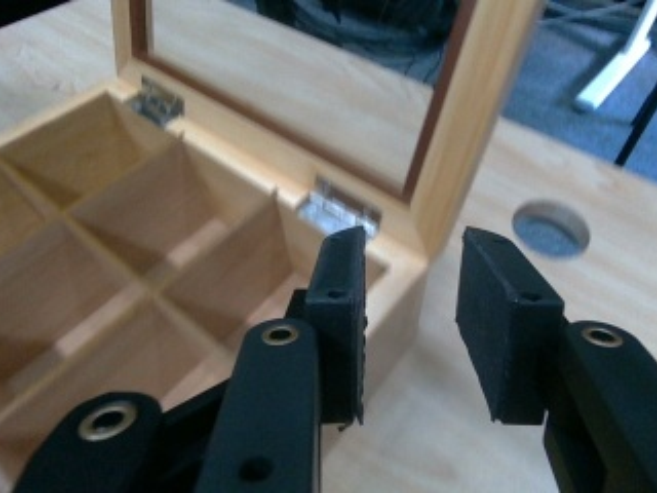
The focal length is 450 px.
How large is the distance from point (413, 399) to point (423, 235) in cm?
9.0

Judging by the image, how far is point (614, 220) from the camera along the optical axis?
28.1 cm

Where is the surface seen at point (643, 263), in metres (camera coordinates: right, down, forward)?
(0.195, 0.011, 0.259)

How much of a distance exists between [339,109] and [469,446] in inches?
10.69

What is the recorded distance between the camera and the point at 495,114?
6.08 inches

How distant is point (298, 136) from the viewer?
215mm

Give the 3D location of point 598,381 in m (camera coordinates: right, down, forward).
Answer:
(0.037, 0.019, 0.058)

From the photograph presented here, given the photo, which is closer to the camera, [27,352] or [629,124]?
[27,352]

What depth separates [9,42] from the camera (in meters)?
0.464

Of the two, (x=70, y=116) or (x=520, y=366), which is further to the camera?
(x=70, y=116)

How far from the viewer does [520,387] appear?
0.078 m

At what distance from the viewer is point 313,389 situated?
0.061m

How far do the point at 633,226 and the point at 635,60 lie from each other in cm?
148.6

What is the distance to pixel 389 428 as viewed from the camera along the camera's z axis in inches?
8.44

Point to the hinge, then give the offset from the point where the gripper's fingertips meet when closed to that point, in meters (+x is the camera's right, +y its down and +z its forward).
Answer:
(341, 214), offset (-0.013, -0.023, 0.093)

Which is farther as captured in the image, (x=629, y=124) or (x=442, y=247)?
(x=629, y=124)

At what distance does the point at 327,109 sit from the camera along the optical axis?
37.1 cm

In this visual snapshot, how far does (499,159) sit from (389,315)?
0.204 metres
